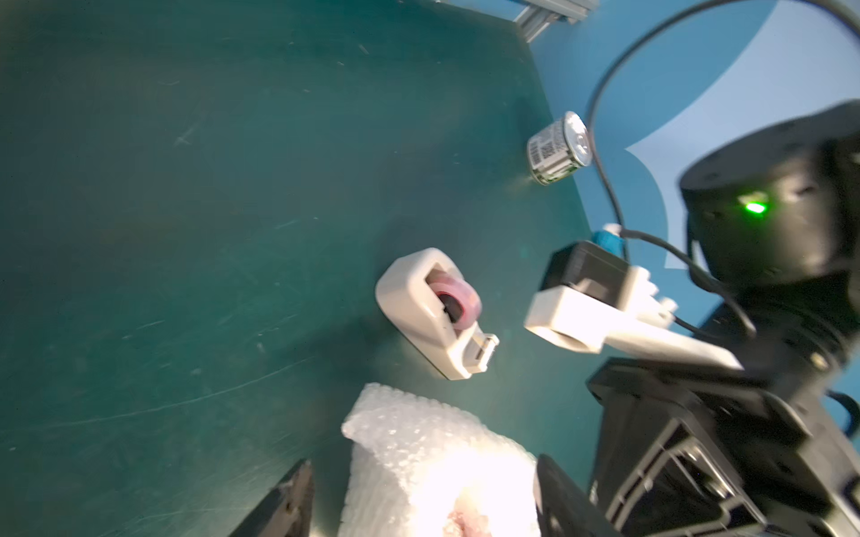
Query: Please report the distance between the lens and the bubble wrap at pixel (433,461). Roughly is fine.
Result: 7 in
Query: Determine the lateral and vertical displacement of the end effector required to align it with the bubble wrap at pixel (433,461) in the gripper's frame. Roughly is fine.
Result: 0 in right, then 3 in down
